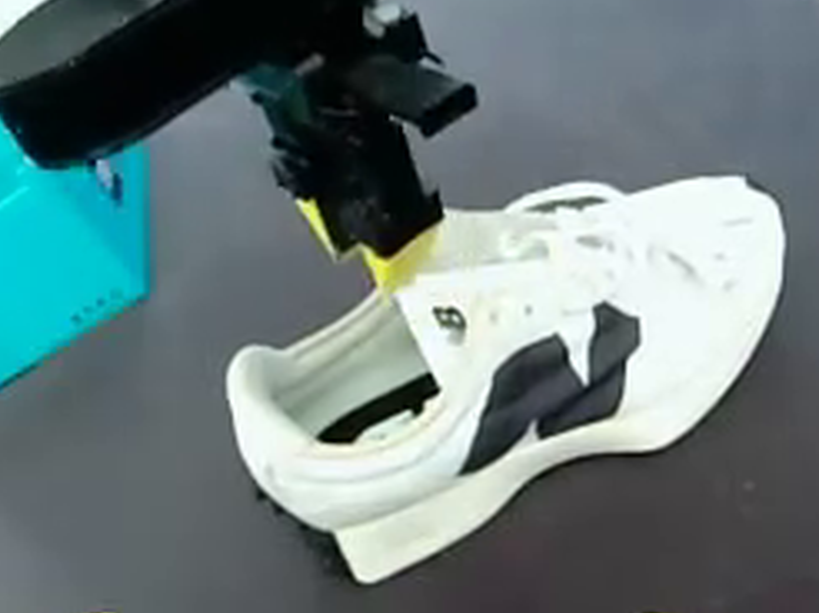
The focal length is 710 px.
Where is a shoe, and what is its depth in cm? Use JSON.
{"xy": [577, 321], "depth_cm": 28.3}
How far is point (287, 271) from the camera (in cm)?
50.2
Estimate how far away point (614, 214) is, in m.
0.305
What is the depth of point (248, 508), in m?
0.389
